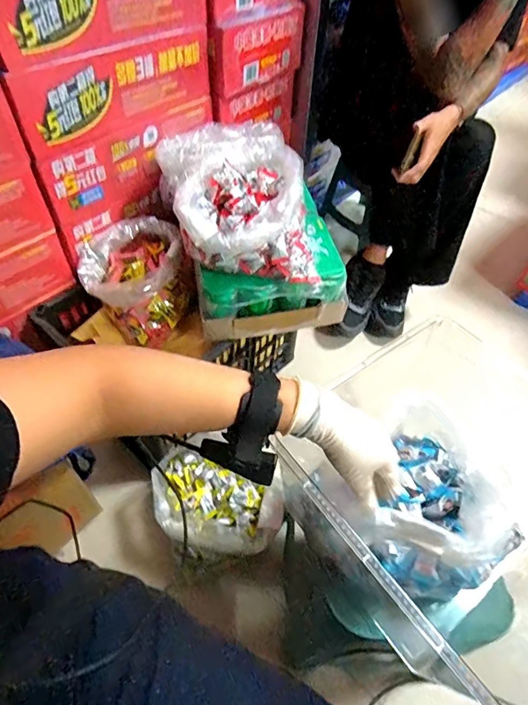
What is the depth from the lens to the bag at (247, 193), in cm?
67.9
